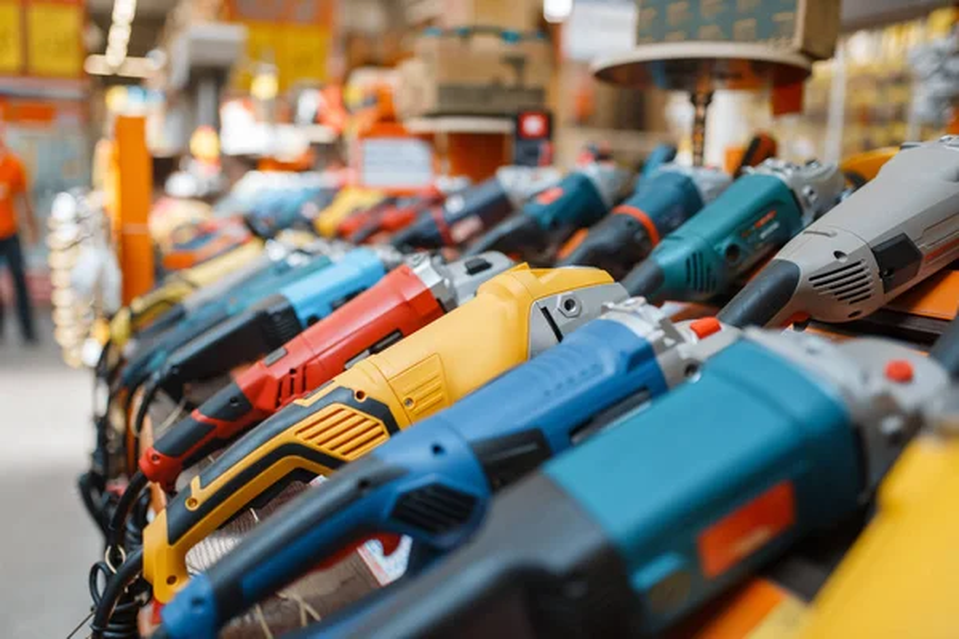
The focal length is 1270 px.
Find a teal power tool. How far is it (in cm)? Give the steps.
Location: (211, 318)
Endpoints: (111, 390), (325, 256)
Size in the image = sqrt((325 - 111)^2 + (390 - 256)^2) = 252 px
True size: about 32.8 cm
Distance from the camera = focal length * true size / size in the image = 1270 * 32.8 / 252 = 165.3 cm
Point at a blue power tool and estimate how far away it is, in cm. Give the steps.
Location: (269, 321)
Endpoints: (141, 401), (393, 251)
Size in the image = sqrt((393 - 141)^2 + (401 - 251)^2) = 293 px
True size: about 34.4 cm
Distance from the camera = focal length * true size / size in the image = 1270 * 34.4 / 293 = 149.1 cm
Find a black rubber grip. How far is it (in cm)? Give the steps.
Location: (290, 532)
Endpoints: (216, 598), (379, 460)
Size in the image = sqrt((379 - 216)^2 + (598 - 460)^2) = 214 px
True size: about 17.0 cm
Distance from the camera = focal length * true size / size in the image = 1270 * 17.0 / 214 = 100.9 cm
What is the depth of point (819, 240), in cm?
121.3
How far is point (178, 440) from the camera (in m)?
1.292
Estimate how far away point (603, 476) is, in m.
0.914
